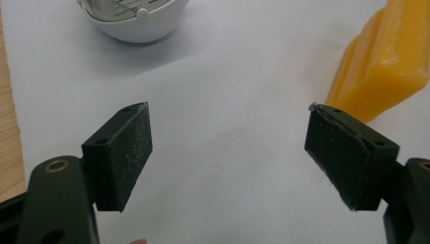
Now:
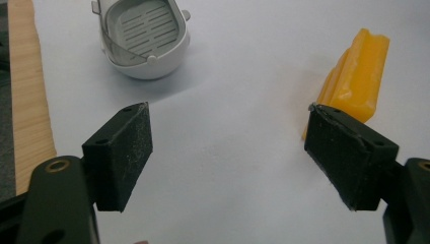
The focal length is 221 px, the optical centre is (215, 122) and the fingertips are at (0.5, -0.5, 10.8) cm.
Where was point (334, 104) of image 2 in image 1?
[373, 72]
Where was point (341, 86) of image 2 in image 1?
[383, 49]
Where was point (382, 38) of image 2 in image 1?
out of view
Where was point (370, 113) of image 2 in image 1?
[422, 83]
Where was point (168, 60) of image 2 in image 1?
[163, 18]
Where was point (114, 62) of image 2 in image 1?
[92, 16]
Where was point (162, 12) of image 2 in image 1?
out of view
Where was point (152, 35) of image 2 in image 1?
out of view
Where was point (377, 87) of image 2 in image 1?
[427, 53]
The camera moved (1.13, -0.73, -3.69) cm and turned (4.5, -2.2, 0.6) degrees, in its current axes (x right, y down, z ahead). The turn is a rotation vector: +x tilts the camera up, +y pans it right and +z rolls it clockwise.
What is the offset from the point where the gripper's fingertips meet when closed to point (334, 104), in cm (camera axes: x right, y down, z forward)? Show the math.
Match in image 1: (373, 72)
Lens distortion: small
Without the rotation = (373, 72) rotated by (-4.5, 2.2, -0.6) degrees = (383, 87)
Disparity in x = 383 - 334 = 49 px
Pixels from centre = 383 - 215 = 168 px
Depth = (focal length · move right - pixels from centre · move ahead) / disparity = (221 · 1.13 - 168 · (-3.69)) / 49 = (249.73 - (-619.92)) / 49 = 869.65 / 49 = 17.7 cm
Right of the camera = (x - centre x) · depth / focal length = (334 - 215) · 17.7 / 221 = 9.5 cm
Down from the camera = (y - centre y) · depth / focal length = (104 - 122) · 17.7 / 221 = -1.4 cm
From the fingertips = (right, down, depth) - fingertips = (9.5, -1.4, 17.7) - (0.5, -0.5, 10.8) = (9.0, -0.9, 6.9) cm
Between the fingers? no
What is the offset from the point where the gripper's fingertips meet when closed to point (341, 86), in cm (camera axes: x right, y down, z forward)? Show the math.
Match in image 1: (383, 49)
Lens distortion: small
Without the rotation = (383, 49) rotated by (-4.5, 2.2, -0.6) degrees = (392, 64)
Disparity in x = 392 - 341 = 51 px
Pixels from centre = 392 - 215 = 177 px
Depth = (focal length · move right - pixels from centre · move ahead) / disparity = (221 · 1.13 - 177 · (-3.69)) / 51 = (249.73 - (-653.13)) / 51 = 902.86 / 51 = 17.7 cm
Right of the camera = (x - centre x) · depth / focal length = (341 - 215) · 17.7 / 221 = 10.1 cm
Down from the camera = (y - centre y) · depth / focal length = (86 - 122) · 17.7 / 221 = -2.9 cm
From the fingertips = (right, down, depth) - fingertips = (10.1, -2.9, 17.7) - (0.5, -0.5, 10.8) = (9.6, -2.4, 6.9) cm
Between the fingers? no
